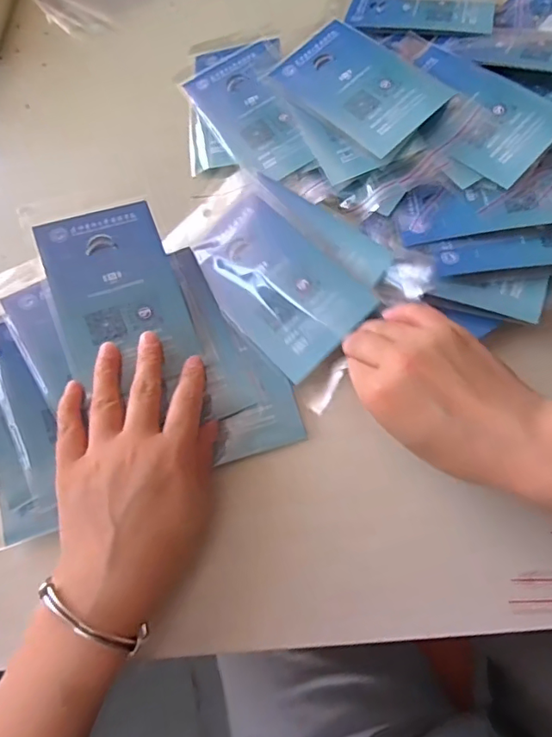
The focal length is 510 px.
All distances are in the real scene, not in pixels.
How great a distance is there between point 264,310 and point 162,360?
7.8 cm

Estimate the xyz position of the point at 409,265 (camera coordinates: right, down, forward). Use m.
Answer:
(0.092, -0.070, 0.342)

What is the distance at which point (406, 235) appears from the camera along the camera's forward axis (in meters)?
0.359

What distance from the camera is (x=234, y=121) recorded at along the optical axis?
1.374ft

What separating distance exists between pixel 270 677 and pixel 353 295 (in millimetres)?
363

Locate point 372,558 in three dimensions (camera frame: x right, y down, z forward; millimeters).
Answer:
(60, 116, 314)

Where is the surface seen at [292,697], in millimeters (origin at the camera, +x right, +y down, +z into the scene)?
(15, 291, 463)

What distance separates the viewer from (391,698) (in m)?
0.452

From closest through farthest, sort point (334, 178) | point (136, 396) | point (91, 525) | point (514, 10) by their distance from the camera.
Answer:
1. point (91, 525)
2. point (136, 396)
3. point (334, 178)
4. point (514, 10)

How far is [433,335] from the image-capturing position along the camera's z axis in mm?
265

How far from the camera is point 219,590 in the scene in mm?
307

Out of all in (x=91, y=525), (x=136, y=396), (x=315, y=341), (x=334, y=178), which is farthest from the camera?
(x=334, y=178)

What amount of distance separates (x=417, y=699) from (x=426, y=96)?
0.518 m

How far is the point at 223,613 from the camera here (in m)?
0.301

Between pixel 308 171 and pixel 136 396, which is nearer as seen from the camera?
pixel 136 396

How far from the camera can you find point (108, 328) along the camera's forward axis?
350mm

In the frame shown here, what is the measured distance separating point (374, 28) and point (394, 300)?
0.951 ft

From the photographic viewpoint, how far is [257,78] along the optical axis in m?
0.427

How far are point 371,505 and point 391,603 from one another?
0.057m

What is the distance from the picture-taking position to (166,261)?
0.371m

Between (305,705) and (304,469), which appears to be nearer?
(304,469)

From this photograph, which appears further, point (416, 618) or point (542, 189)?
point (542, 189)

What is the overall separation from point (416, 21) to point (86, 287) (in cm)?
38.3
